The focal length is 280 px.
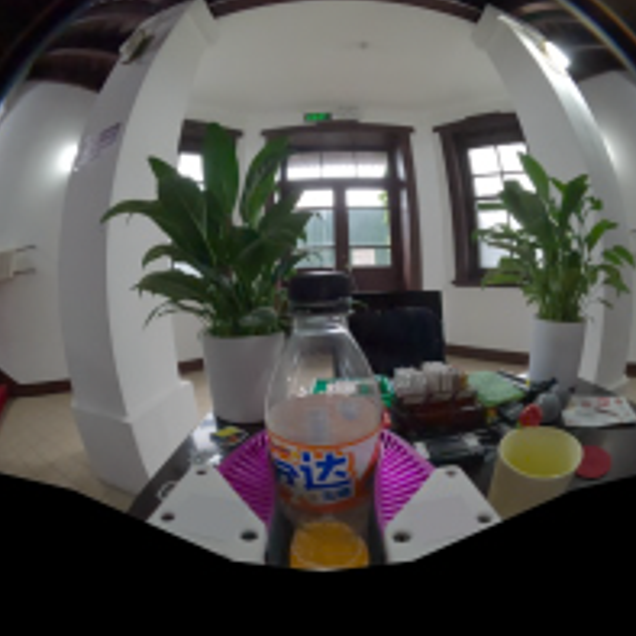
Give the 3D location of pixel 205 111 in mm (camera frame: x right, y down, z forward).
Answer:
(-1441, -2581, 2591)

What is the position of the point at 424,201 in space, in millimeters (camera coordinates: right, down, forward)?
(1290, -1414, 3055)

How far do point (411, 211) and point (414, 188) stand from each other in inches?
12.04

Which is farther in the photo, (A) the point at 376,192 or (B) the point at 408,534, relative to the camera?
(A) the point at 376,192

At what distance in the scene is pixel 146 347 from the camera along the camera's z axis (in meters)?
1.128

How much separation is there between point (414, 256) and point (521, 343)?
5.337ft

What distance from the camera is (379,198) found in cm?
349.6

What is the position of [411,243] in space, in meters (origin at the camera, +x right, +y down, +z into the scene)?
(1.108, -0.881, 3.143)

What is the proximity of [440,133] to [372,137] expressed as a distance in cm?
91.7

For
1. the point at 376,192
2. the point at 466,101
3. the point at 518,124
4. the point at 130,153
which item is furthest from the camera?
the point at 376,192

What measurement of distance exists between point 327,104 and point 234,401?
3733mm

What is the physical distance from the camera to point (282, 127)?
118.78 inches

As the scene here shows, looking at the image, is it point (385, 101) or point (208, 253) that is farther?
point (385, 101)

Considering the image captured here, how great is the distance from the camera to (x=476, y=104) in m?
2.266

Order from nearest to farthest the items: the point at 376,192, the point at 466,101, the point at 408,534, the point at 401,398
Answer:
the point at 408,534, the point at 401,398, the point at 466,101, the point at 376,192

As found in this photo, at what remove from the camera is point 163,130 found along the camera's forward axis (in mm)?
1042

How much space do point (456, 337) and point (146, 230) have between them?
3.311 meters

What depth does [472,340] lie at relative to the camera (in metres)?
2.986

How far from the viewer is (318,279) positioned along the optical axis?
107 mm

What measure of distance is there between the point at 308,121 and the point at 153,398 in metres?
3.522

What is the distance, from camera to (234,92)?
7.662 ft

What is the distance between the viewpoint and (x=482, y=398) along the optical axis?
16.32 inches

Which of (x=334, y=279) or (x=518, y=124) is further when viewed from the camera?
(x=518, y=124)
